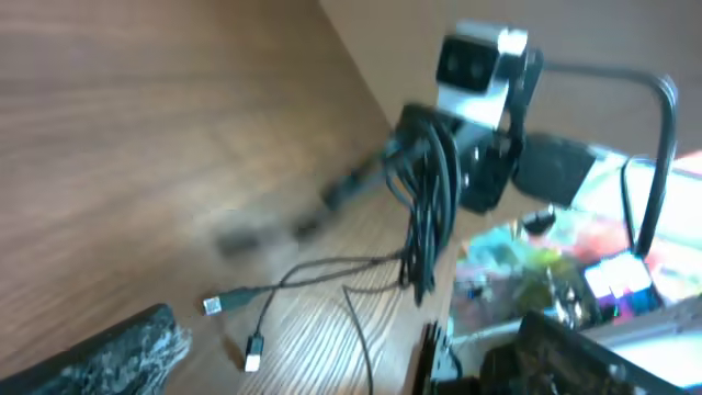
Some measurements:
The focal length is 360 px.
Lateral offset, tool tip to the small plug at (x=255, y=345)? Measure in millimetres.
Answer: Left by 87 millimetres
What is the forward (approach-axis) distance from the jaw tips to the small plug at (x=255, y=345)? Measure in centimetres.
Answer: 16.0 centimetres
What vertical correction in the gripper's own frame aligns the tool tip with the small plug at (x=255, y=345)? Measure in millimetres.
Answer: Down by 189 millimetres
